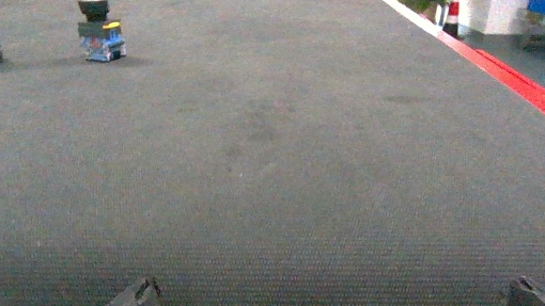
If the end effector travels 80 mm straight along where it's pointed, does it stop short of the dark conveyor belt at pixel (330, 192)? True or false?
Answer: True
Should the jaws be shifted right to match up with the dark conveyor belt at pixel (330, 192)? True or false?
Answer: True
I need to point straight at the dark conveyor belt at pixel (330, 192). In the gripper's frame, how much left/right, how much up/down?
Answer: Right by 13 mm and down by 51 mm
